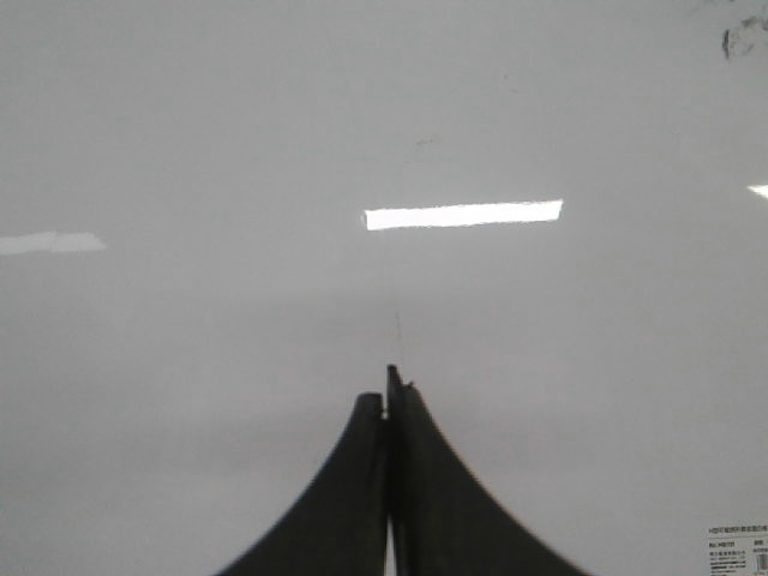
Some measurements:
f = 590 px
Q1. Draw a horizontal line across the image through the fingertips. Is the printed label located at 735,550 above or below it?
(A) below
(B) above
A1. (A) below

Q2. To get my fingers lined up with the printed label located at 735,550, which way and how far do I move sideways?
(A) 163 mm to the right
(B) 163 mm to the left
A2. (A) 163 mm to the right

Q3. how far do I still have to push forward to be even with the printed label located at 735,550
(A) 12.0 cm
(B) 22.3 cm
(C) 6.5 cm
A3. (A) 12.0 cm

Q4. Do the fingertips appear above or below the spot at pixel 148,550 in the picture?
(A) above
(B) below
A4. (A) above

